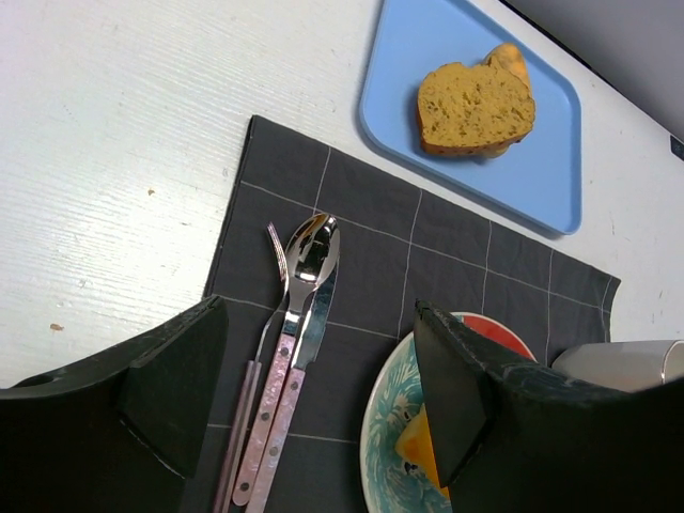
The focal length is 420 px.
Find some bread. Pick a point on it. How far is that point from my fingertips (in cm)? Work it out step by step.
Where the fingertips would meet: pixel (318, 307), depth ≈ 14.9 cm
Bread: pixel (476, 111), depth ≈ 39.5 cm
Ahead = object depth − fingertip depth = 39.5 − 14.9 = 24.6 cm
Right of the fingertips ≈ 14.0 cm
Down from the fingertips ≈ -15.8 cm
Total distance = √(ahead² + right² + down²) = √(24.6² + 14.0² + (-15.8)²) = 32.4 cm
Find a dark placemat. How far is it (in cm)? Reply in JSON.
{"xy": [412, 245], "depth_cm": 38.4}
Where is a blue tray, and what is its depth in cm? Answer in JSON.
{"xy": [423, 34], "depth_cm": 44.0}
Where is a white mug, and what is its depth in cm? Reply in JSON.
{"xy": [621, 366], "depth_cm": 37.6}
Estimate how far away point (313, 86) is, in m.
0.366
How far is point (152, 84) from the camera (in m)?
0.301
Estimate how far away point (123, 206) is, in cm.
27.8
